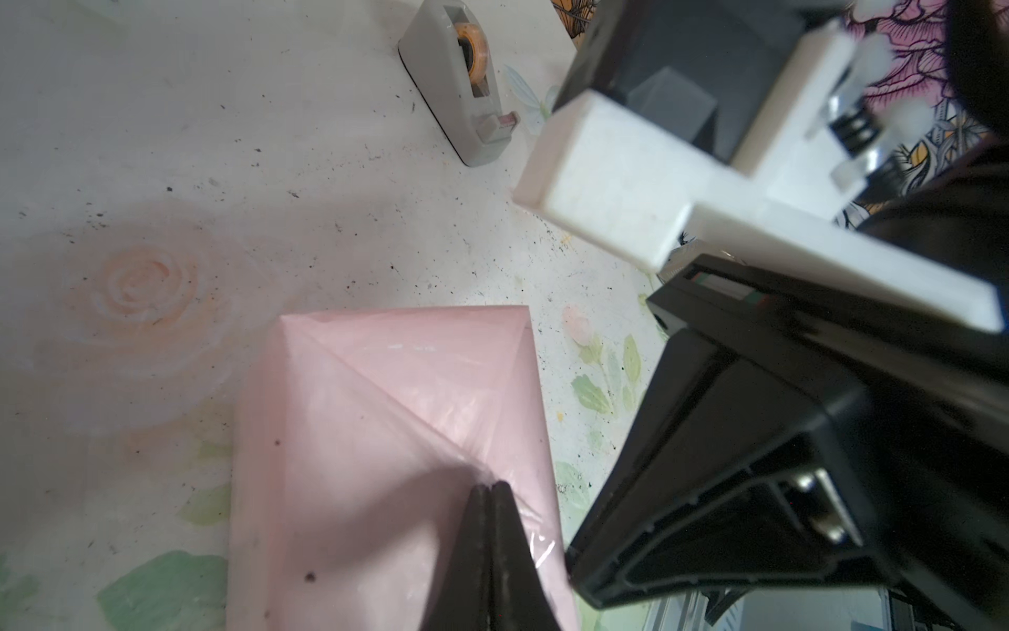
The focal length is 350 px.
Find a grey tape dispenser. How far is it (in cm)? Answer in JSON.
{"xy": [459, 93], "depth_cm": 29.2}
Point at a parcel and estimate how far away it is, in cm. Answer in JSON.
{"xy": [381, 437], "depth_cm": 8.6}
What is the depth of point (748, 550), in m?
0.101
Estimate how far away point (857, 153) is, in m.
0.077
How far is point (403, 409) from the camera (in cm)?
9.1
